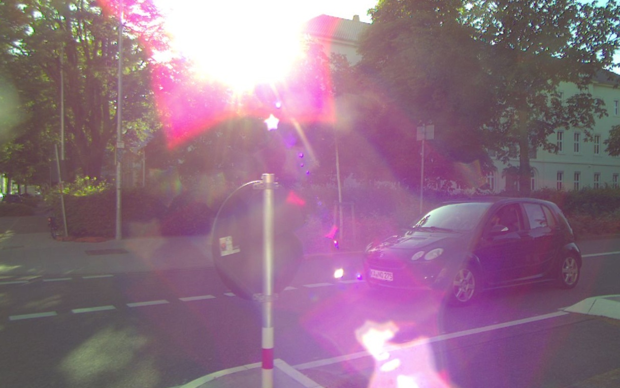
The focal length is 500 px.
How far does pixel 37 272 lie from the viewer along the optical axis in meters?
9.47

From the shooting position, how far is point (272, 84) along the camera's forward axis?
21951 millimetres

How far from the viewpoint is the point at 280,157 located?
22463 mm

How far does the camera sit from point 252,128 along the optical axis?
77.4ft

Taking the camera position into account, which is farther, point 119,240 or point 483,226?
point 119,240

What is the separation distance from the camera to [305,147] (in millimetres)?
24209

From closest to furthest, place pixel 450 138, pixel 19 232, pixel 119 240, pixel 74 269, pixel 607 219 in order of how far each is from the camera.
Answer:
pixel 74 269, pixel 119 240, pixel 19 232, pixel 607 219, pixel 450 138

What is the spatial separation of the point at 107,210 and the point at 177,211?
2.18 metres

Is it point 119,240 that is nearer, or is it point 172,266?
point 172,266

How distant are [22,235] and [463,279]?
47.4 feet

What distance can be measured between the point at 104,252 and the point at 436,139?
17.0m

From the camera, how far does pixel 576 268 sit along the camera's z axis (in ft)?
26.9

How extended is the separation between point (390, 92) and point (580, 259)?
18.7 metres

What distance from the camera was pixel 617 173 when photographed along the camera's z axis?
56.1m

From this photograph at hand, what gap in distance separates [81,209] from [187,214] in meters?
3.19

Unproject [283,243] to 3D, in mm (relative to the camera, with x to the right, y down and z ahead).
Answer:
(-146, 257, 2700)

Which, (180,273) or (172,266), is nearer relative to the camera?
(180,273)

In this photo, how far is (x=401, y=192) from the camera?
21860 mm

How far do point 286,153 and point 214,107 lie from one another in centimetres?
420

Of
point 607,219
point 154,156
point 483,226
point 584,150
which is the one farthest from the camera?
point 584,150

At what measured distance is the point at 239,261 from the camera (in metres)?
10.7

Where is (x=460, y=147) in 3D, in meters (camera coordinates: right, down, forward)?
(8.52, -2.55, 28.25)

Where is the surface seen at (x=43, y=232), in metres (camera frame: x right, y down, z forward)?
(-8.98, 1.23, 16.96)
